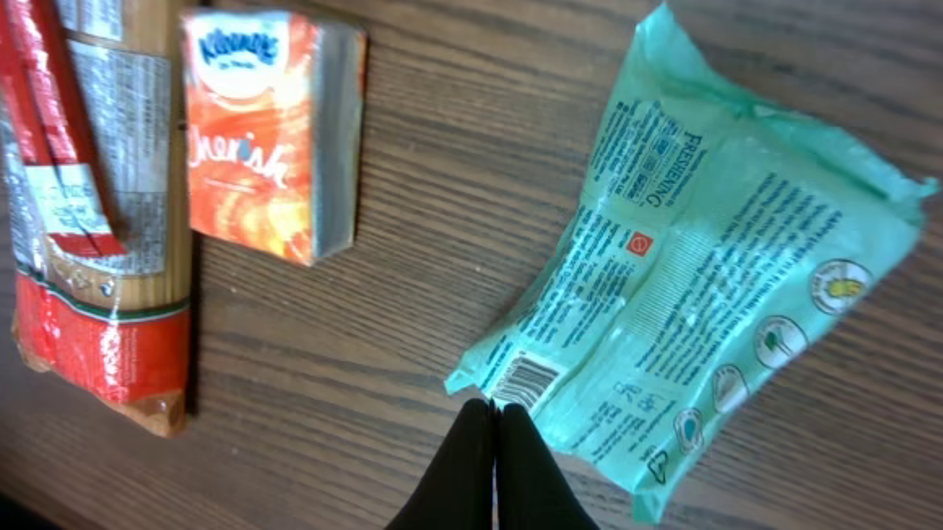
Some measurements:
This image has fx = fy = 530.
What's the small orange-and-white tissue pack's width, in m? Tell me briefly. It's about 0.051m across.
Please, the length of the small orange-and-white tissue pack, in m? Tell me briefly. It's about 0.072m long.
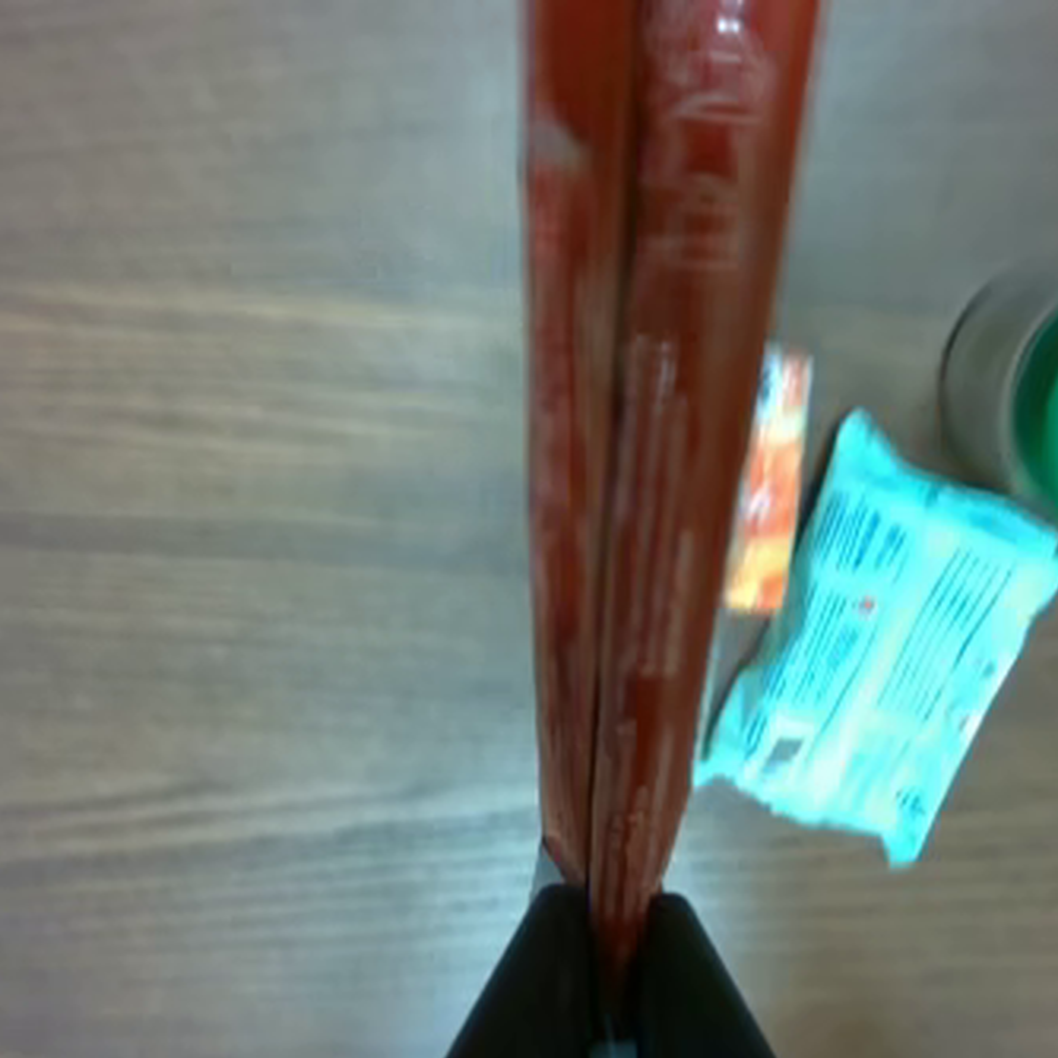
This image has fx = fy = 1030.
What's the packet at pixel 929,571's width, in m? Tell me briefly. It's about 0.067m across.
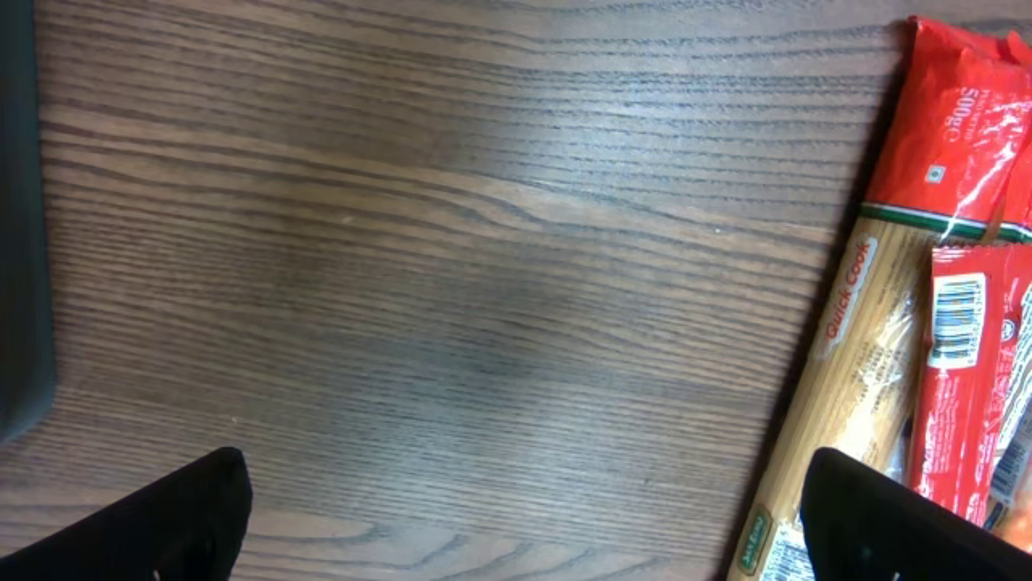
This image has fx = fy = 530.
What's the barcode at pixel 958,307's width, in m? Tell me briefly. It's about 0.017m across.
